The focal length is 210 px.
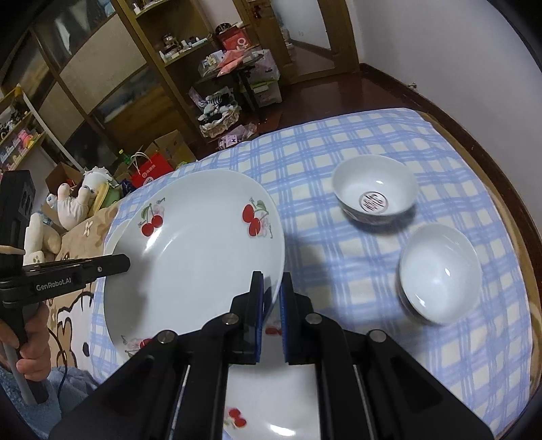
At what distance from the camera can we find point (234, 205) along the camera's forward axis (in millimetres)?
175

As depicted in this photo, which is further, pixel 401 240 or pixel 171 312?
pixel 401 240

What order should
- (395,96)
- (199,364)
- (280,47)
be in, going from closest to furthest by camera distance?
(199,364)
(395,96)
(280,47)

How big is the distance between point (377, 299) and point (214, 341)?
0.205 meters

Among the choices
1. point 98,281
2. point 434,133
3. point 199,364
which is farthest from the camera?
point 98,281

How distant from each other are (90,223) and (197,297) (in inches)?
29.63

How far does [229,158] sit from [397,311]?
424 mm

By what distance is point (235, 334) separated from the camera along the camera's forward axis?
0.072 metres

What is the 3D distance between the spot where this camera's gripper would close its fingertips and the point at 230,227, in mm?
66

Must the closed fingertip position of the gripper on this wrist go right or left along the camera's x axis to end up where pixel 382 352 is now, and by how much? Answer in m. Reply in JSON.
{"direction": "right", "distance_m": 0.037}

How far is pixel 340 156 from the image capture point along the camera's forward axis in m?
0.334

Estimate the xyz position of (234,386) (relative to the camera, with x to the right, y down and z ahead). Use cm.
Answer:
(-4.5, 20.0, 19.7)

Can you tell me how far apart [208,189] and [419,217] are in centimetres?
26.8

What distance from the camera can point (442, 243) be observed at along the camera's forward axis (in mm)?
179

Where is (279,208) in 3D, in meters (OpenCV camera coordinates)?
(0.013, -0.025, 0.323)

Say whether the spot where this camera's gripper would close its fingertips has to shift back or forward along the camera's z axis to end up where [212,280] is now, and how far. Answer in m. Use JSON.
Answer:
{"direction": "forward", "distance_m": 0.030}

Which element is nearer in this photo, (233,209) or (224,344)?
(224,344)

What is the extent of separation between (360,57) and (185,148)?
5.985 feet

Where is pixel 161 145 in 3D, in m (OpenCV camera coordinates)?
(-0.759, -0.544, 1.229)

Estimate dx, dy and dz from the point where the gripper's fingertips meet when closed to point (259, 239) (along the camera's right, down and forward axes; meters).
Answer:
(-0.009, -0.025, 0.024)

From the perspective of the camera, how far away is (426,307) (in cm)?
17.6

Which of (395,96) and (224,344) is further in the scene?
(395,96)

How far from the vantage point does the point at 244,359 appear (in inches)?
2.52

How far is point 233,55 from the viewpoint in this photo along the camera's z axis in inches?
32.38

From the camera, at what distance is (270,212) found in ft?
0.463

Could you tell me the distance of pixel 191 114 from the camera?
119.6cm

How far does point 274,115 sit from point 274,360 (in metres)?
1.438
